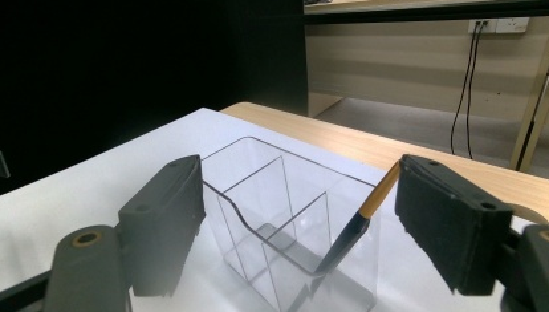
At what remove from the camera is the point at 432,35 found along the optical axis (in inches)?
46.33

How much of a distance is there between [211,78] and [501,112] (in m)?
1.206

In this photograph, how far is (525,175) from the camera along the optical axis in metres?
0.318

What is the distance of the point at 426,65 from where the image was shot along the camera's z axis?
4.106ft

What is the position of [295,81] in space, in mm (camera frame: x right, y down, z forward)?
(98, -351, 1359)

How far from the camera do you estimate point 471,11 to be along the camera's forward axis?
0.776 m

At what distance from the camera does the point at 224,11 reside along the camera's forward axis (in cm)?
123.2

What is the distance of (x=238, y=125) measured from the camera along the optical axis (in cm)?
51.1

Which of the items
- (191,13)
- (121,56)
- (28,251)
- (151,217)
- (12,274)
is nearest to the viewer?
(151,217)

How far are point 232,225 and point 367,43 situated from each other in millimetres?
1412

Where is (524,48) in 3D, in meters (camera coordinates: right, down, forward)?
(0.891, -0.383, 1.014)

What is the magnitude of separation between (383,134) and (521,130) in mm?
610

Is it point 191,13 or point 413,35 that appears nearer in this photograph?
point 191,13

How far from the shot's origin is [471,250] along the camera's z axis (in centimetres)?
6.8

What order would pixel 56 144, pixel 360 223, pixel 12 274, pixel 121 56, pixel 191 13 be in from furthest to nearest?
pixel 191 13 → pixel 121 56 → pixel 56 144 → pixel 12 274 → pixel 360 223

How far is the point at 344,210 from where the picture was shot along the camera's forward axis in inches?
7.61

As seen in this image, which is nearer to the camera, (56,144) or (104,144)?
(56,144)

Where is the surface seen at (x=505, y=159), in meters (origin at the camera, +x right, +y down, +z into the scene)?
(1.044, 0.018, 1.285)

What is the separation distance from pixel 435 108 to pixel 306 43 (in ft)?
2.481

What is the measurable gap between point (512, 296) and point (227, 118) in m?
0.513

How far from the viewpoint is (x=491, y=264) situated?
0.223ft

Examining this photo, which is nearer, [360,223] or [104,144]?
[360,223]

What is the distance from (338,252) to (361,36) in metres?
1.434
